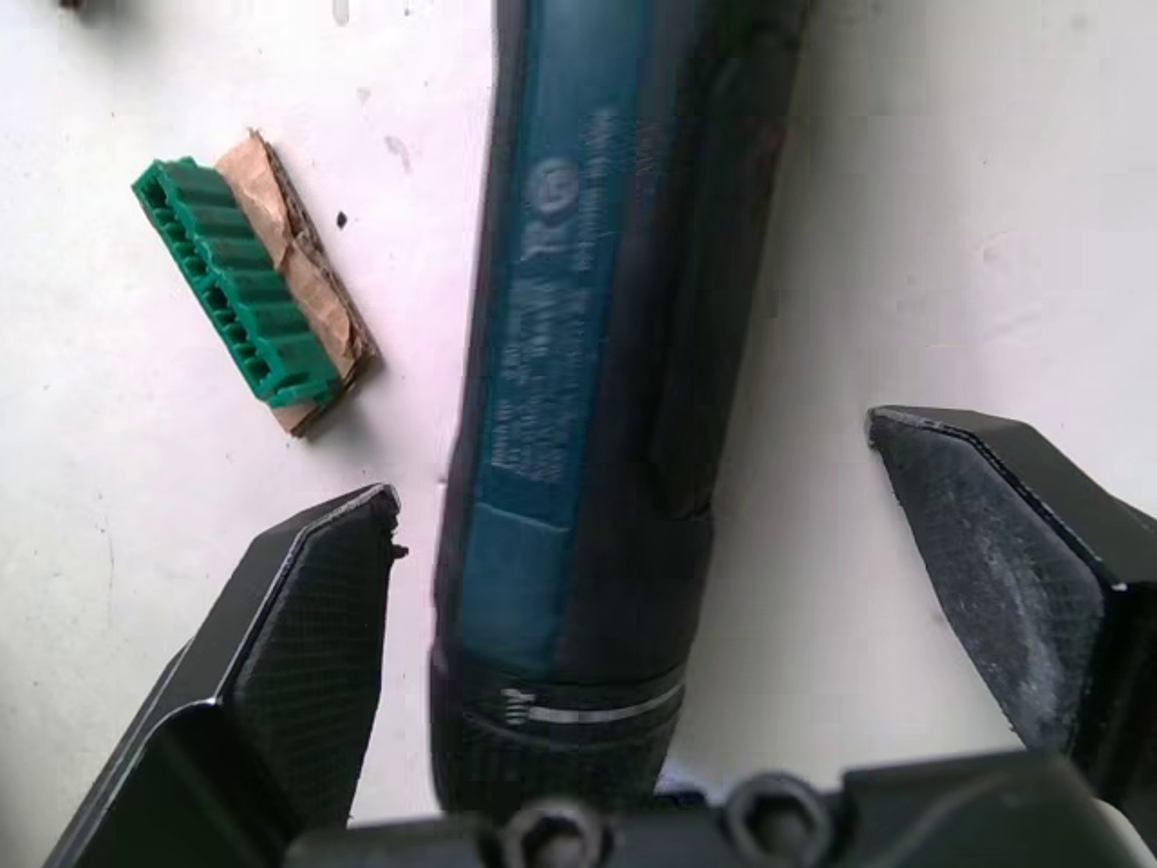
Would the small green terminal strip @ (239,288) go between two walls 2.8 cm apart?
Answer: yes
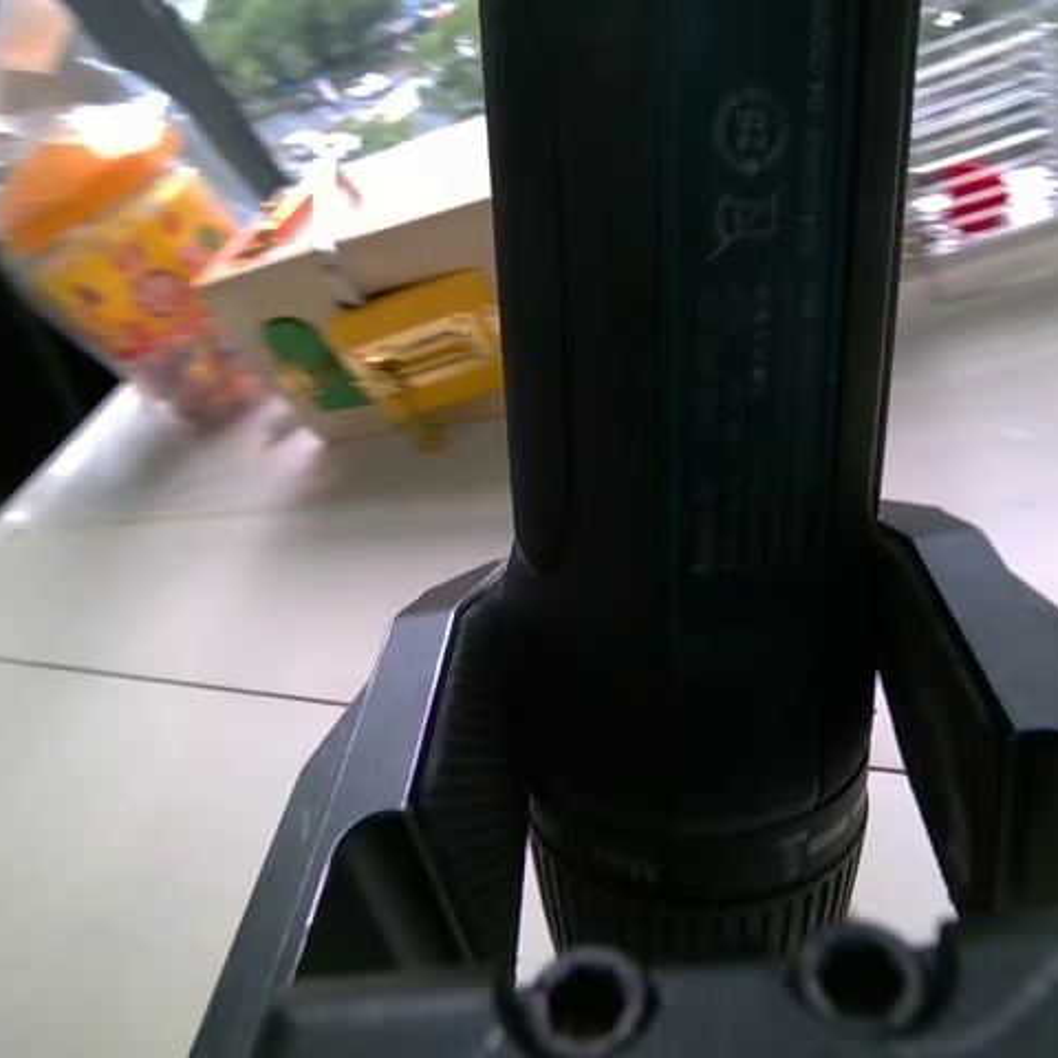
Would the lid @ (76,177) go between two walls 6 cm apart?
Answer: yes
